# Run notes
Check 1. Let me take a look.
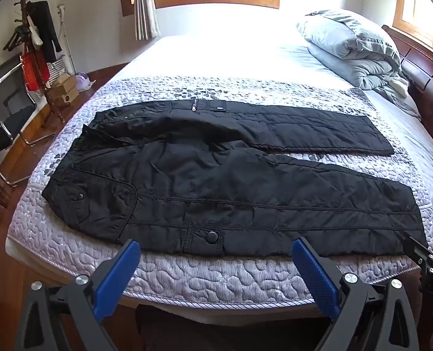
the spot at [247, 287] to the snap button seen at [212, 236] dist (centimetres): 9.6
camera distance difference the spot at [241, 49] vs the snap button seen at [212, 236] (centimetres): 75.3
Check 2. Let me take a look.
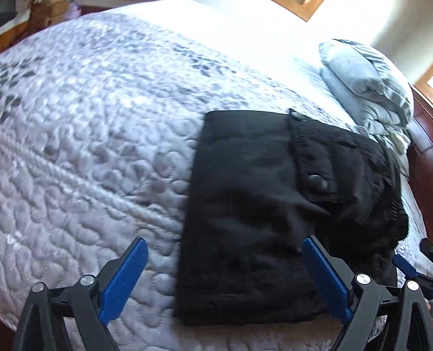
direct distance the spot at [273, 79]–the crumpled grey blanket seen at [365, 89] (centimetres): 65.7
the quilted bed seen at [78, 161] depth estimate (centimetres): 17.5
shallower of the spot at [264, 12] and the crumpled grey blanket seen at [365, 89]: crumpled grey blanket seen at [365, 89]
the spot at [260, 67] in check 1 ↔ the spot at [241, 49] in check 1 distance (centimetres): 35.9
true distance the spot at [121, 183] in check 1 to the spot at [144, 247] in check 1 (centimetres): 13.5
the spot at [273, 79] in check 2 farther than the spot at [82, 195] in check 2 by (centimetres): 48.8
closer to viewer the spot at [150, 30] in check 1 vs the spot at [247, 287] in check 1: spot at [247, 287] in check 1
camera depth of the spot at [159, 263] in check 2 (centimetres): 16.5
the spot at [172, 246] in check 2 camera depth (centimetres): 18.0
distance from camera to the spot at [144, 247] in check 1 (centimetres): 26.3
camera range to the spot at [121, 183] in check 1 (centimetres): 32.7
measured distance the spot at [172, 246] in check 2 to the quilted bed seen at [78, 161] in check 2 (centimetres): 13.2
